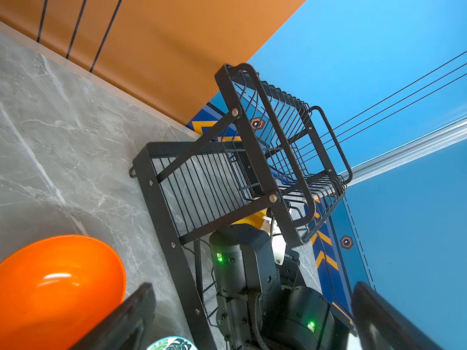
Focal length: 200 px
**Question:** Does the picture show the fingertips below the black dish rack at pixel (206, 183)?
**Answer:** Yep.

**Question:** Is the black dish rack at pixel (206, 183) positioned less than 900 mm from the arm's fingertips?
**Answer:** Yep.

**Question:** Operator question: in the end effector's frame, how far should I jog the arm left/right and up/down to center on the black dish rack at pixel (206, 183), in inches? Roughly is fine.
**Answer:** Left 5 in, down 5 in.

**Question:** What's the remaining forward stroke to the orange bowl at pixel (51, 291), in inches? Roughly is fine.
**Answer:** ~3 in.

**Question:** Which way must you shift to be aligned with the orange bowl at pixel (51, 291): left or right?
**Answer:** Left.

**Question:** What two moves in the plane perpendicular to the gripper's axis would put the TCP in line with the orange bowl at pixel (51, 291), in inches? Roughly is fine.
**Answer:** Left 9 in, down 5 in.

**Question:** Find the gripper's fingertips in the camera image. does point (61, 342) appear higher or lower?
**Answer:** Lower.

